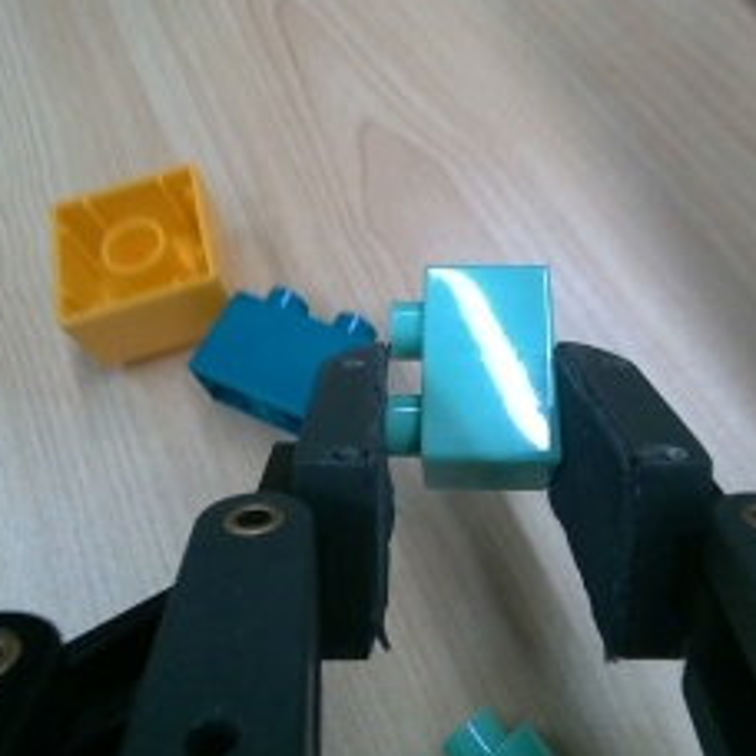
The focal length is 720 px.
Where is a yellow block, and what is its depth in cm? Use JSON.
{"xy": [144, 296], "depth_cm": 13.7}
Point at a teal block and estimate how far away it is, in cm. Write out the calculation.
Location: (479, 422)
Edges: (474, 266), (474, 489)
Size in pixels = 489 - 266 = 223 px
Actual size ~ 3.0 cm
Depth = focal length * actual size / size in pixels = 720 * 3.0 / 223 = 9.7 cm
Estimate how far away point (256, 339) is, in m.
0.139
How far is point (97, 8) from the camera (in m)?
0.217
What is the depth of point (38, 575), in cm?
13.7
